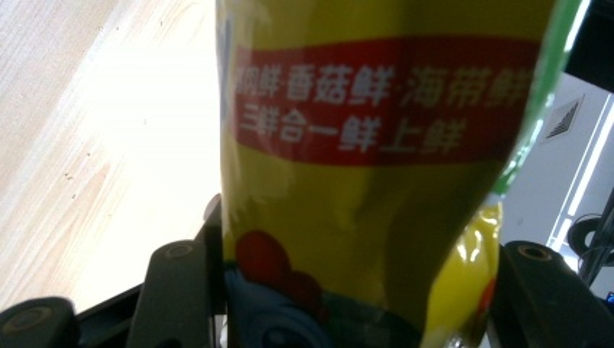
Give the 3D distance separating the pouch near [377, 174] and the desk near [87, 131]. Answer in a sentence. The straight-line distance between the pouch near [377, 174] and the desk near [87, 131] is 238 mm.
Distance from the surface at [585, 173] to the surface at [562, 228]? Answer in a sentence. The estimated distance from the surface at [585, 173] to the surface at [562, 228] is 243 mm.
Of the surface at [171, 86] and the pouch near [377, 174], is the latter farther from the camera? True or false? false
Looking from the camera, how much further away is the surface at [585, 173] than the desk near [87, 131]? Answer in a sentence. The depth offset of the surface at [585, 173] relative to the desk near [87, 131] is 1058 mm.
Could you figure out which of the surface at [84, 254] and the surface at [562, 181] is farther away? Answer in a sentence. In this photo, of the surface at [84, 254] and the surface at [562, 181], the more distant one is the surface at [562, 181].
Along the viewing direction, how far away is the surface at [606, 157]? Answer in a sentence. The surface at [606, 157] has a depth from the camera of 1272 mm.
